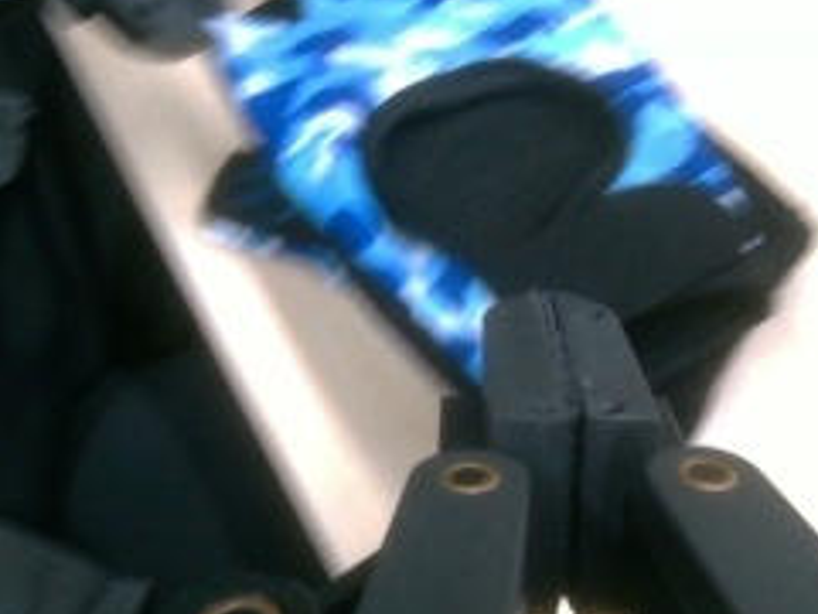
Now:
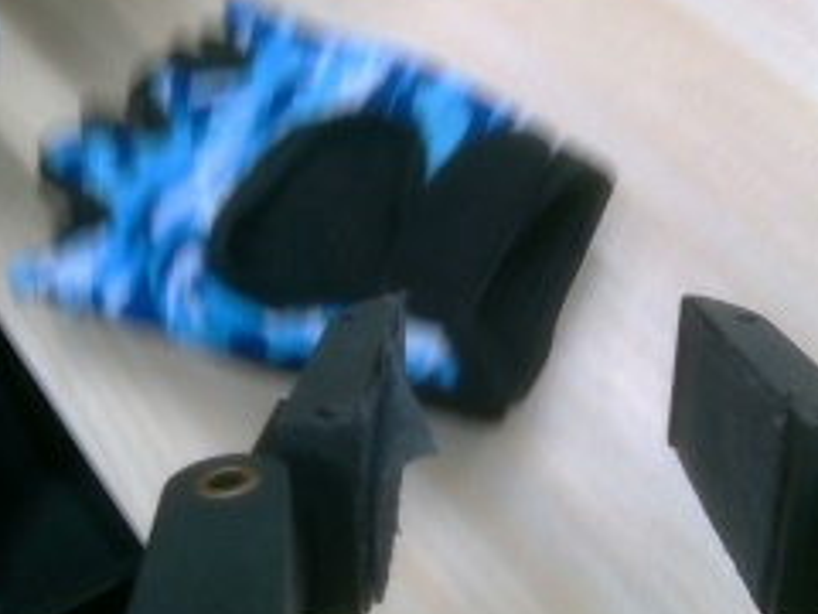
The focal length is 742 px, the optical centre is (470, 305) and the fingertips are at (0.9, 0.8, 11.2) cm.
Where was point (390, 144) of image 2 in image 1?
[591, 134]
